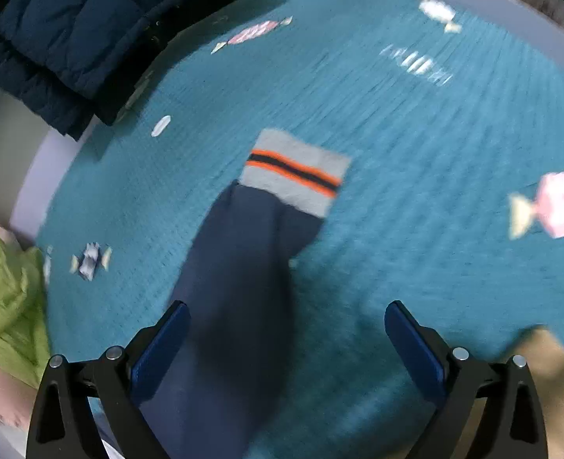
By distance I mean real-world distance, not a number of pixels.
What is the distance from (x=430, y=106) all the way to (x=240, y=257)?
0.699 feet

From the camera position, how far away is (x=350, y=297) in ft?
0.498

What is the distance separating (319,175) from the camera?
18.2cm

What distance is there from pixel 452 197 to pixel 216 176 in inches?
8.15

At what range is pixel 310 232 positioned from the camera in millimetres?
173

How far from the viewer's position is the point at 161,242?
0.229 meters

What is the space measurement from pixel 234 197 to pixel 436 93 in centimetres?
21.6

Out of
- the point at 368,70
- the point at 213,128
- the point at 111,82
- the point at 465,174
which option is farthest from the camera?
the point at 111,82

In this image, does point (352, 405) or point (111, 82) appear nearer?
point (352, 405)

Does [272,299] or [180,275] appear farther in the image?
[180,275]

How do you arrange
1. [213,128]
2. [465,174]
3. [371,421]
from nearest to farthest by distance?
[371,421], [465,174], [213,128]

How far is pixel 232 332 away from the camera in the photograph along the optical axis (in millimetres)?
169

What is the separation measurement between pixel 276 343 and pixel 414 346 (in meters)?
0.104

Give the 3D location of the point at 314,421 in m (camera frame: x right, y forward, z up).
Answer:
(0.023, 0.131, -0.137)

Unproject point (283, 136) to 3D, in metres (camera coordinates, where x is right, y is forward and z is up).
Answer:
(0.001, 0.201, 0.081)

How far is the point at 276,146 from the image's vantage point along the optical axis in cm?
19.6

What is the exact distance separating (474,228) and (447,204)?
2.7cm

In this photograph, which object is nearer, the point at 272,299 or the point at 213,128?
the point at 272,299

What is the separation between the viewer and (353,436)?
118 millimetres

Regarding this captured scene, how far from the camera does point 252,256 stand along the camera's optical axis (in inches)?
7.05

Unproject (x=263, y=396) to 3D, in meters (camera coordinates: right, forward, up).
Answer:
(-0.015, 0.147, -0.123)

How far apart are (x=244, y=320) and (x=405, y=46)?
1.106 ft

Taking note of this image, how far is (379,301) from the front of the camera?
0.144 meters
